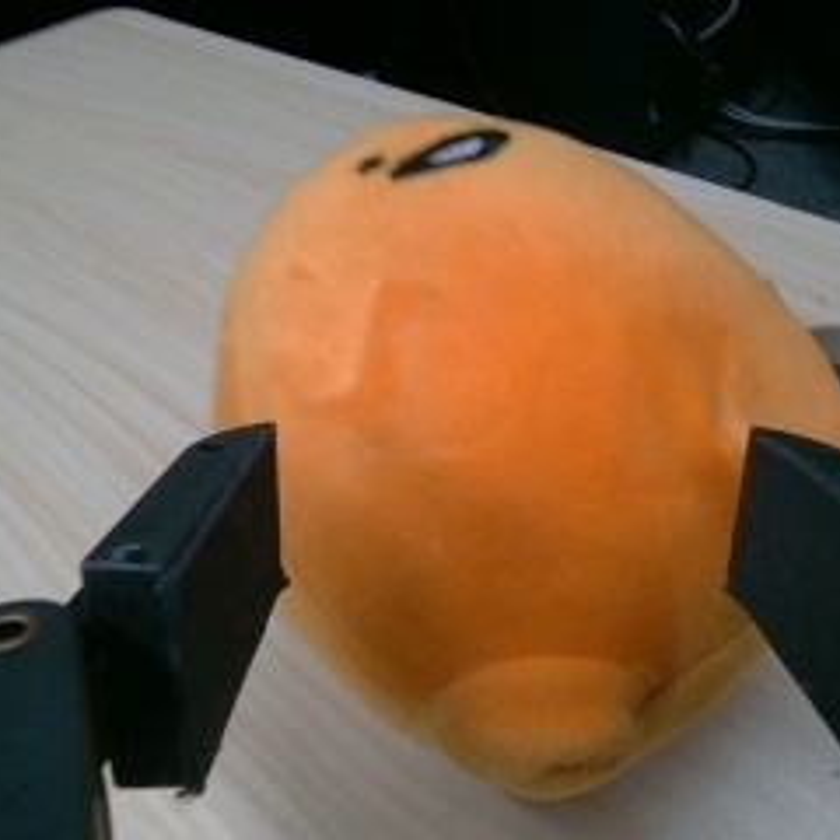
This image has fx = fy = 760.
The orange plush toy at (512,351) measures 118 millimeters across.
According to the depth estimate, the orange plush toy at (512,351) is 117 millimeters from the camera.
